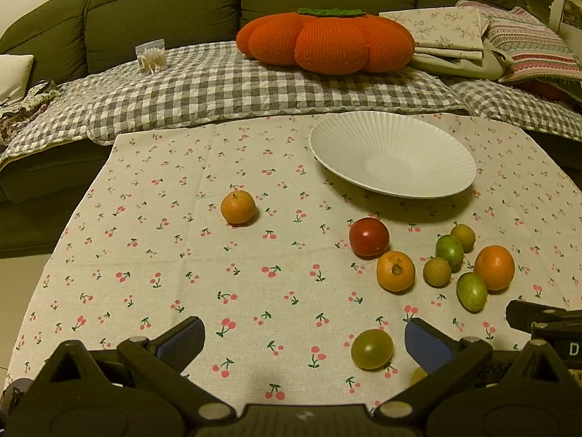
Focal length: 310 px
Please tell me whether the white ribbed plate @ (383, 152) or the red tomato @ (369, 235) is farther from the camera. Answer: The white ribbed plate.
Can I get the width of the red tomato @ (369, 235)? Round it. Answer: Roughly 0.04 meters.
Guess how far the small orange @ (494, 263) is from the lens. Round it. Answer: Roughly 0.24 meters.
